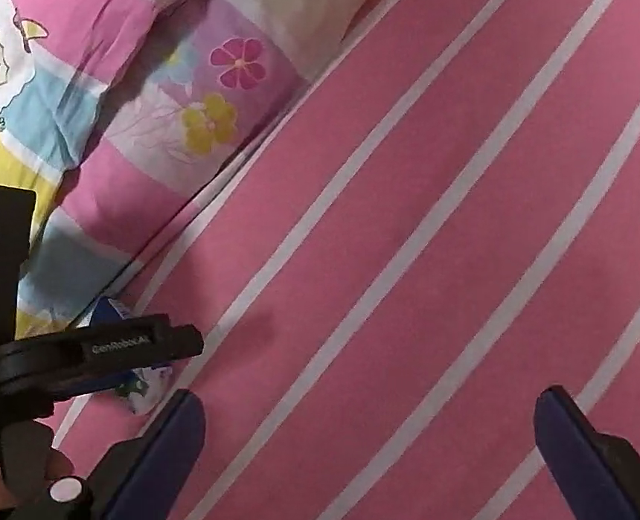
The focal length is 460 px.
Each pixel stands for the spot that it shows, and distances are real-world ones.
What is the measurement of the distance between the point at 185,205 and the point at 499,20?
249 mm

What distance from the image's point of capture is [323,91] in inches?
11.67

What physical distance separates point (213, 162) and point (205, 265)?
0.221ft

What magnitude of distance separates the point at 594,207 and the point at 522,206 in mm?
42

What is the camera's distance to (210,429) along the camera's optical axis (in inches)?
10.78

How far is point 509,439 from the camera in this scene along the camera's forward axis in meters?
0.214

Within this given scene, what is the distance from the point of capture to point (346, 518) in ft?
0.767

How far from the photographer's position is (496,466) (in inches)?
8.40

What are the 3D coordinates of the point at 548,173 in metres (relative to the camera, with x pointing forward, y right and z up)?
(0.234, 0.128, 0.050)

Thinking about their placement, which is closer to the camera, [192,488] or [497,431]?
[497,431]

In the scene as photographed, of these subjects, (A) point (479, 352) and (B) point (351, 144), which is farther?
(B) point (351, 144)

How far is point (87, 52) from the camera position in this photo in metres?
0.212

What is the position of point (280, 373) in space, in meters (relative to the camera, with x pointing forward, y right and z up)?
(0.265, -0.024, -0.067)

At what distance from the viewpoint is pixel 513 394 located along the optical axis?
21.8 centimetres

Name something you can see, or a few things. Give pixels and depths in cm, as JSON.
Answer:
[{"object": "pack", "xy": [146, 389], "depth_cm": 28.0}]

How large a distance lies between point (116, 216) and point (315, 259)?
13.1cm

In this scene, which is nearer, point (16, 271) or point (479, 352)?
point (16, 271)

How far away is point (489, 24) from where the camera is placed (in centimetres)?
26.6
